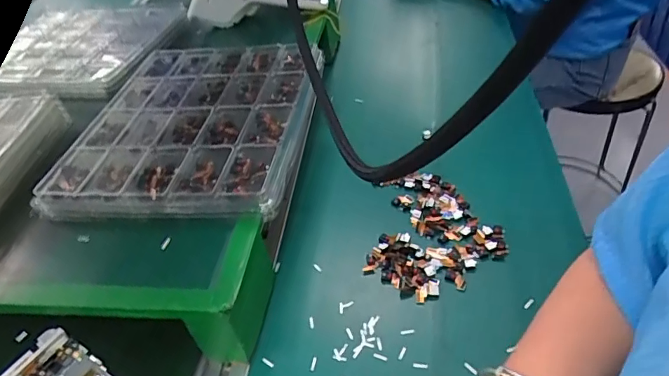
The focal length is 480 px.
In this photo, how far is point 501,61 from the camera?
42.90 inches

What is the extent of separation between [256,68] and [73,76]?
0.804ft

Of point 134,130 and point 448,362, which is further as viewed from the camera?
point 134,130

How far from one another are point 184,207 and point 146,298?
8.7 cm

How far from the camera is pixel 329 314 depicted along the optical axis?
439 mm

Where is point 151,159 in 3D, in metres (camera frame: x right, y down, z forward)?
(-0.176, -0.027, 0.466)

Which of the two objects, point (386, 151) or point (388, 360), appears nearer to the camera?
point (388, 360)

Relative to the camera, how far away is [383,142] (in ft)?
4.863

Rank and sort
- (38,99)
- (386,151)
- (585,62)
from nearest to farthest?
(38,99) → (585,62) → (386,151)

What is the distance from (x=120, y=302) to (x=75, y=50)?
47.7cm

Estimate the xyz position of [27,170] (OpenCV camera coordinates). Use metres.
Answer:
(-0.330, -0.019, 0.521)

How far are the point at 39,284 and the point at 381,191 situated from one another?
0.344 meters

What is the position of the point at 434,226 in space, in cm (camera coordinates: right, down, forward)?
(10.1, 3.9, 49.1)

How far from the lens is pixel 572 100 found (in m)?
1.048

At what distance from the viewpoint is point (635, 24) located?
0.858m

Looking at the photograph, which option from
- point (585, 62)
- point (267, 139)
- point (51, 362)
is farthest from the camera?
point (585, 62)

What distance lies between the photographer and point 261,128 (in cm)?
49.2

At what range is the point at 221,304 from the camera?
350 millimetres

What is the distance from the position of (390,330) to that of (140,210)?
9.52 inches

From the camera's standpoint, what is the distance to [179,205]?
1.376ft

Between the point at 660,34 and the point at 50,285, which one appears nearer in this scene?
the point at 50,285

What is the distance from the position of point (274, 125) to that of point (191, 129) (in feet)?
0.285

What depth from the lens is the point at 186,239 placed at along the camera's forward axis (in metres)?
0.406
